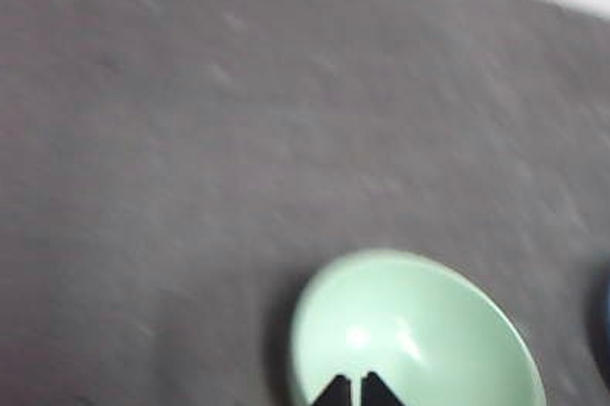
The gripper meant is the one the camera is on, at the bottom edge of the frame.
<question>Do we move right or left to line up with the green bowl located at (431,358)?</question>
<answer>Right</answer>
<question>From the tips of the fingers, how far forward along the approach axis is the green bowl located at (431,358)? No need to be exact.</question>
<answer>25 cm</answer>
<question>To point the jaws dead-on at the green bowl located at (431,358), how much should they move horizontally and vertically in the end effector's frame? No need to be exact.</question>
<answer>Right 4 cm and down 14 cm</answer>
